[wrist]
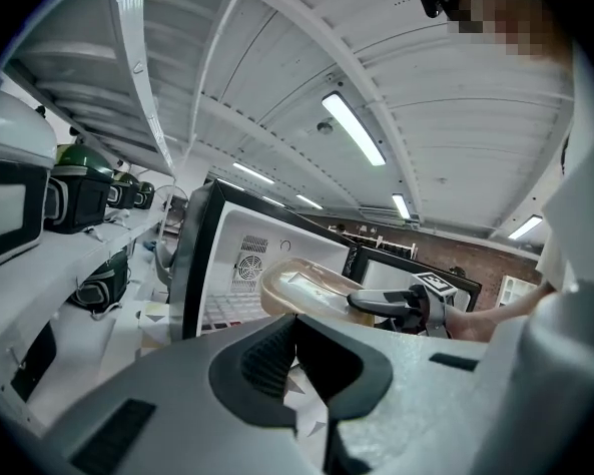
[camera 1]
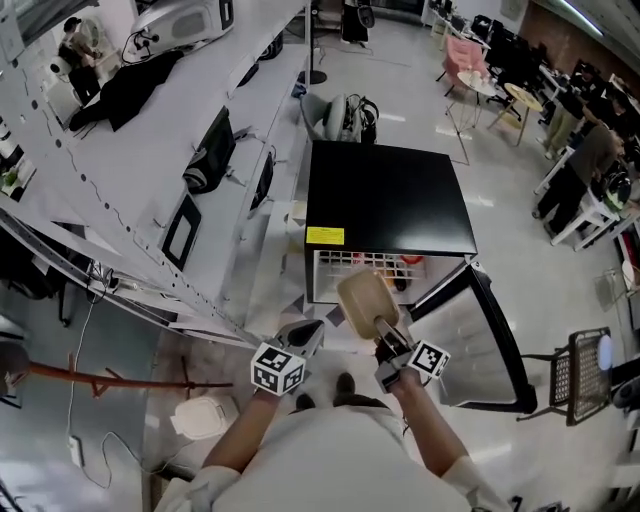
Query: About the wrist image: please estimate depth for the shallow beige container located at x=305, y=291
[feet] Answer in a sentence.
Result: Its depth is about 0.7 ft.
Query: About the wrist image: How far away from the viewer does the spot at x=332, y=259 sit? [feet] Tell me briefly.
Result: Roughly 1.5 ft.
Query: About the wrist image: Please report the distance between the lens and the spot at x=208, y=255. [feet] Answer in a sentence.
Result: The depth is 0.6 ft.
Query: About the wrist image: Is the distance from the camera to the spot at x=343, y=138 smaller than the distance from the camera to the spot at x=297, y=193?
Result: yes
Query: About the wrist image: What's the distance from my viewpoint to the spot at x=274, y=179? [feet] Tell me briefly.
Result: 14.0 ft or so.
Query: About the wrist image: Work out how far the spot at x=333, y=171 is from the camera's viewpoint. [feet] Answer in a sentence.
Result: I'd say 10.7 ft.
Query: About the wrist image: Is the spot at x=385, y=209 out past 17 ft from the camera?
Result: no
